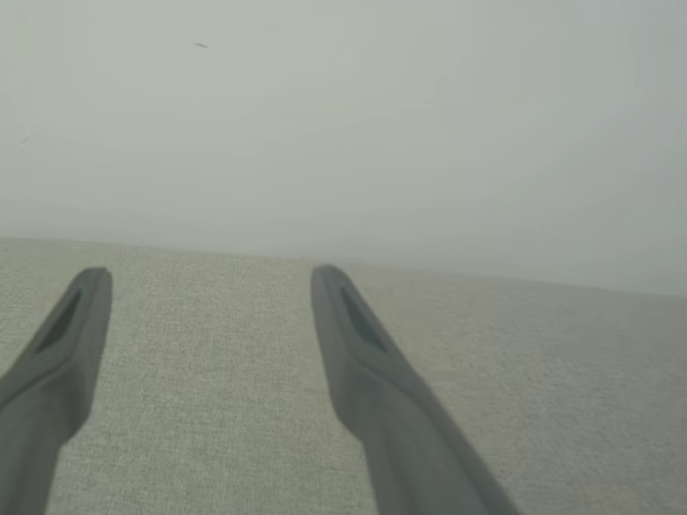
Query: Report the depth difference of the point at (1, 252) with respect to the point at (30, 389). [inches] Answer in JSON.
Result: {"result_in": 13.1}
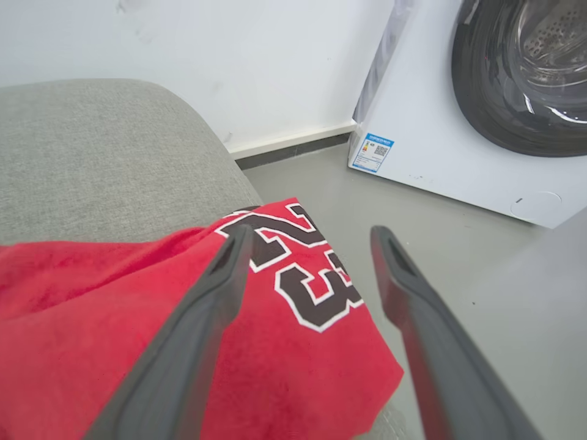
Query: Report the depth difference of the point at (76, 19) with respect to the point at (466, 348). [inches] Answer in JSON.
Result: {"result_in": 12.2}
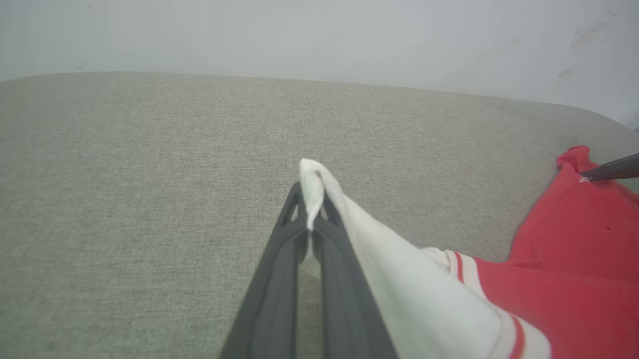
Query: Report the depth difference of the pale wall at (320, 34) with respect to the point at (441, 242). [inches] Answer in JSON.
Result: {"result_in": 11.8}
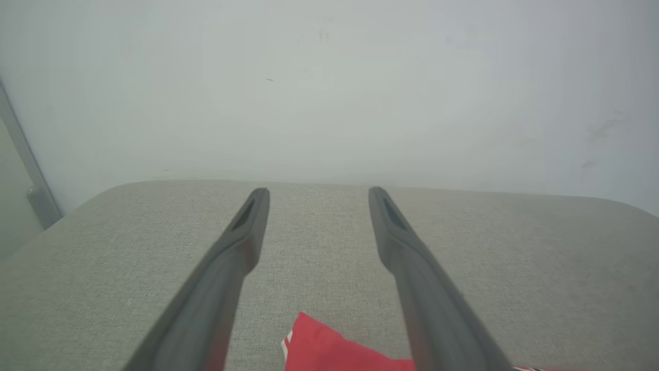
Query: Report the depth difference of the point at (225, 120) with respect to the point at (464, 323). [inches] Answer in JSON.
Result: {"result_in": 20.6}
